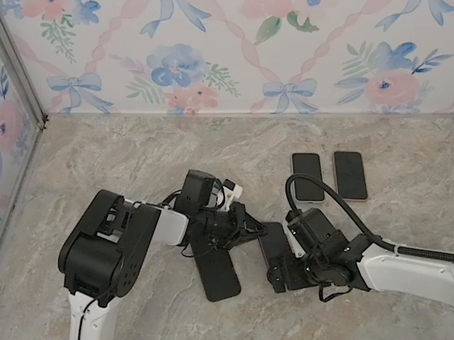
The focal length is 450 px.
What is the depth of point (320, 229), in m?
0.74
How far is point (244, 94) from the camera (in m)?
1.22
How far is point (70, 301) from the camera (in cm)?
59.6
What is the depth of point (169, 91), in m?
1.21
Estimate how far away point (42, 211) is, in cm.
104.4
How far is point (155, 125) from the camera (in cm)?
121.5
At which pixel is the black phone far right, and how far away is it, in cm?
(350, 184), 108.6 cm
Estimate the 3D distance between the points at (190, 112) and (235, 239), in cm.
46.5
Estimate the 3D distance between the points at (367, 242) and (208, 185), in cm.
33.1
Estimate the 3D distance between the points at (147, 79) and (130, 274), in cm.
72.0
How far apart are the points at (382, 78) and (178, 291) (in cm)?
75.1
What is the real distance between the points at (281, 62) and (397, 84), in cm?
32.0
